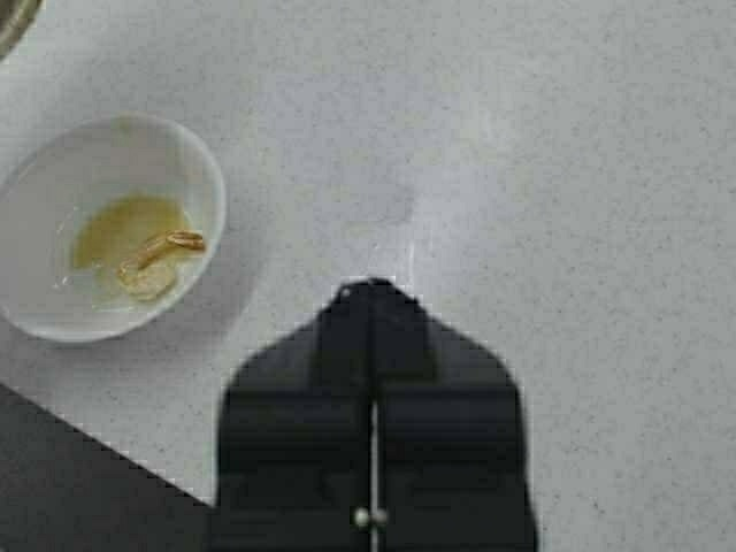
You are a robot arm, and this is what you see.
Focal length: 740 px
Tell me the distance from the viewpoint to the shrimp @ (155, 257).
Estimated at 17.3 inches.
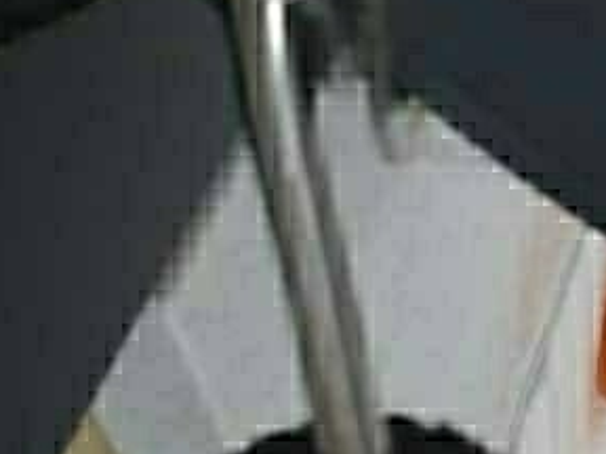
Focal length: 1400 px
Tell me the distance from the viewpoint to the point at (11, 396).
Estimated at 9.4 inches.
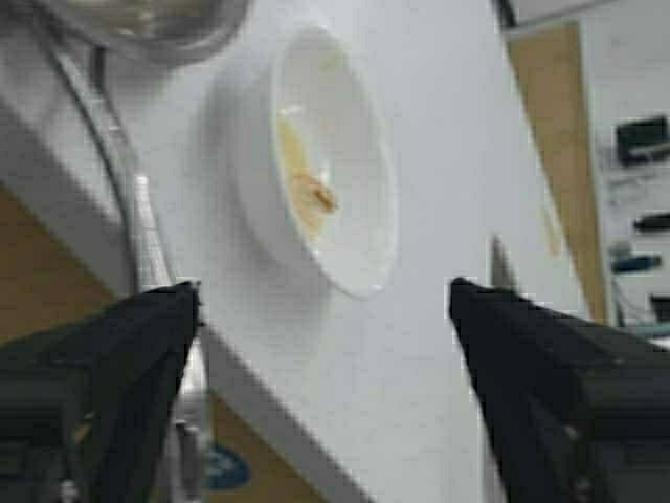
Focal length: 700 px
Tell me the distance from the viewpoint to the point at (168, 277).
Estimated at 9.2 inches.
